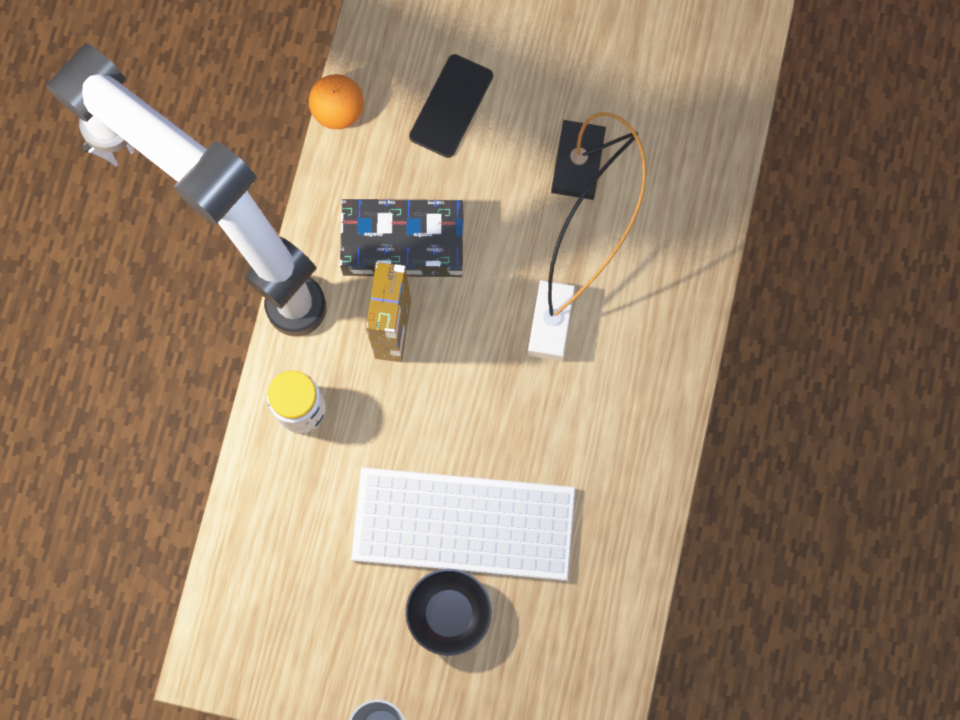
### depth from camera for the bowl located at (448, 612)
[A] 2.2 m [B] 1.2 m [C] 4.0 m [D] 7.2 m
A

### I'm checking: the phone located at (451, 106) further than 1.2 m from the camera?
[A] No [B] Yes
B

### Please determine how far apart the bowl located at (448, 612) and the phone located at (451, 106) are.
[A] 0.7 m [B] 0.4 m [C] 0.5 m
A

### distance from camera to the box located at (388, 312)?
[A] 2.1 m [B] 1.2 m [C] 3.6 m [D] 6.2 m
A

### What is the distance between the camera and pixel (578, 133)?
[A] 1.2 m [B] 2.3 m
B

